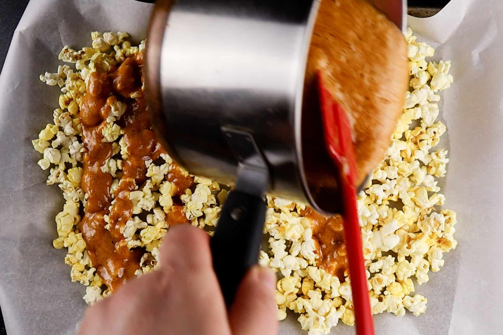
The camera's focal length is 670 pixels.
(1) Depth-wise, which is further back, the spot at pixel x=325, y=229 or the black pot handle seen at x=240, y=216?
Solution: spot at pixel x=325, y=229
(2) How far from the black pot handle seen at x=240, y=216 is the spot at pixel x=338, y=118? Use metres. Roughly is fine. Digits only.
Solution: 0.09
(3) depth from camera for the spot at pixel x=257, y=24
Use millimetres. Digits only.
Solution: 394
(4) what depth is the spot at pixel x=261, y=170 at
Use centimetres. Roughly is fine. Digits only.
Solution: 42
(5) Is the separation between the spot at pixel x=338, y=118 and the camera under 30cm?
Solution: no
